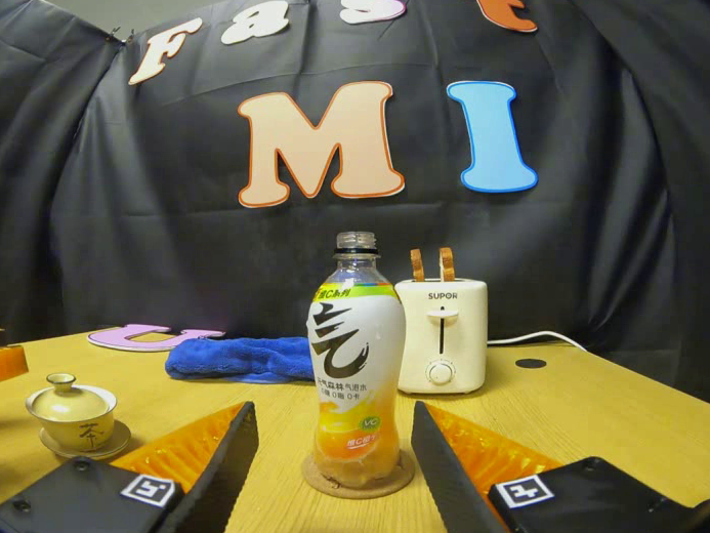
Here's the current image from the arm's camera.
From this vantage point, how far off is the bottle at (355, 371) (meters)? 0.195 meters.
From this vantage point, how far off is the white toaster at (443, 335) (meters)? 0.414 meters.
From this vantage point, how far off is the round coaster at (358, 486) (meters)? 0.199 meters.
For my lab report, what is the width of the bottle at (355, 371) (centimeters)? 5.8 centimeters.
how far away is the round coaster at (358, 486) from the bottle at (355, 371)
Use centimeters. 11.7 centimeters.
